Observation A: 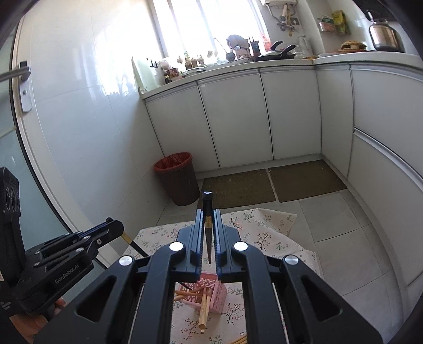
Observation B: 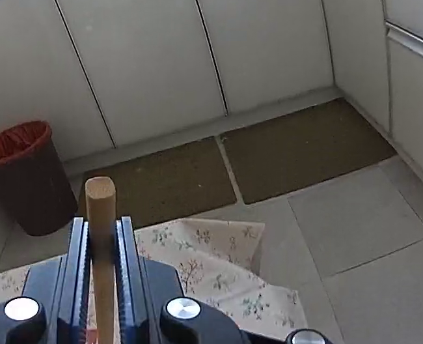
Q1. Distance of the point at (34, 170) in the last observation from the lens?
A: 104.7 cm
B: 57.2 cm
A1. A: 104.7 cm

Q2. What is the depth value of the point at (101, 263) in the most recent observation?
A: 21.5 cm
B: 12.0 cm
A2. B: 12.0 cm

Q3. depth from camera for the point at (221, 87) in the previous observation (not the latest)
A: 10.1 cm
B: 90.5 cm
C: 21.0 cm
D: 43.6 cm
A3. B: 90.5 cm

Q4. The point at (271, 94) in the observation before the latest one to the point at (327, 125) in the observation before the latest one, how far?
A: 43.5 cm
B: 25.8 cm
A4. A: 43.5 cm

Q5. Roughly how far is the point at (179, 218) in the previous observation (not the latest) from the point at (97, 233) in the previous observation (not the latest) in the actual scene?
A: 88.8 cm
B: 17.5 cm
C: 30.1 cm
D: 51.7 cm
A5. A: 88.8 cm

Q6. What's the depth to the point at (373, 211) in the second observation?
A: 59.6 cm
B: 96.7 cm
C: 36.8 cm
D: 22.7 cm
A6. B: 96.7 cm

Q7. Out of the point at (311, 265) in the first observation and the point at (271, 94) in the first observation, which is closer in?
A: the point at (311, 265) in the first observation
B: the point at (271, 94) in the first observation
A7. A: the point at (311, 265) in the first observation

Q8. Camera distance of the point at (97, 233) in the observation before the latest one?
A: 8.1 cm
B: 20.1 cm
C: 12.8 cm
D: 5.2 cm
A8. C: 12.8 cm

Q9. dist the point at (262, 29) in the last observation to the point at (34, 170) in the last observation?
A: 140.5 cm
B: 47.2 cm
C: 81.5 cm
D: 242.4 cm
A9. C: 81.5 cm

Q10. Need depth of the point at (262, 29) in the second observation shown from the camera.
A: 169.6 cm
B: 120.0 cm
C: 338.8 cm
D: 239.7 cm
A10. B: 120.0 cm

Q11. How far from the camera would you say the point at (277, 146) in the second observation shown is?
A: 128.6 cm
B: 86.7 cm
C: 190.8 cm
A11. A: 128.6 cm

